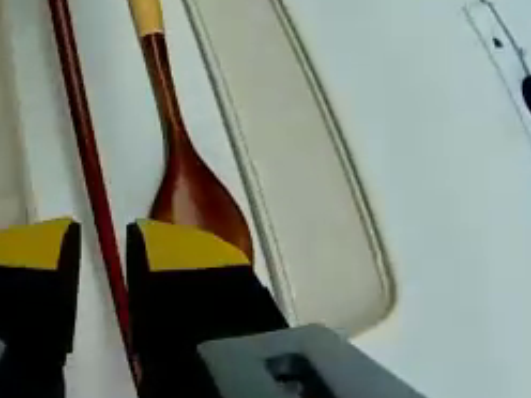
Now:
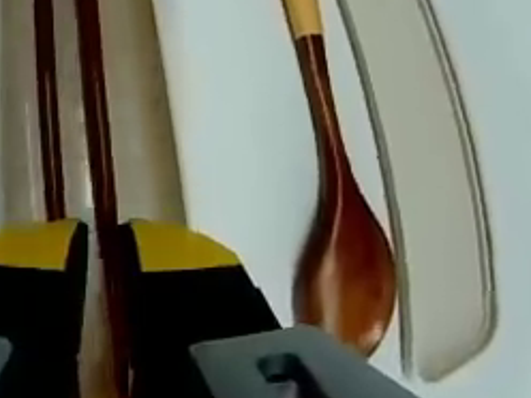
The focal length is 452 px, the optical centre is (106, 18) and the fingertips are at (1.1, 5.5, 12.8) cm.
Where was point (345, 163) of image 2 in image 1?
[185, 137]
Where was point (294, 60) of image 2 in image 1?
[141, 55]
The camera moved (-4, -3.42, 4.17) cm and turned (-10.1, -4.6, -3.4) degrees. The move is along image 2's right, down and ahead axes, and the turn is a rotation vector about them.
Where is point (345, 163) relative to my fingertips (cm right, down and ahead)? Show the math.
Same point in image 1: (185, 137)
Lens distortion: too large to triangulate
Depth ≈ 13.8 cm
Right of the camera ≈ 8.5 cm
Down from the camera ≈ 5.1 cm
Offset = (right, down, depth) − fingertips = (8.5, 5.1, 13.8) − (1.1, 5.5, 12.8) = (7.4, -0.4, 1.0) cm
Between the fingers? no
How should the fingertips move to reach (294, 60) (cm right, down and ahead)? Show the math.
Same point in image 1: (141, 55)
Lens distortion: too large to triangulate
Depth ≈ 16.2 cm
Right of the camera ≈ 7.2 cm
Down from the camera ≈ 1.6 cm
Offset = (right, down, depth) − fingertips = (7.2, 1.6, 16.2) − (1.1, 5.5, 12.8) = (6.1, -3.9, 3.4) cm
Between the fingers? no
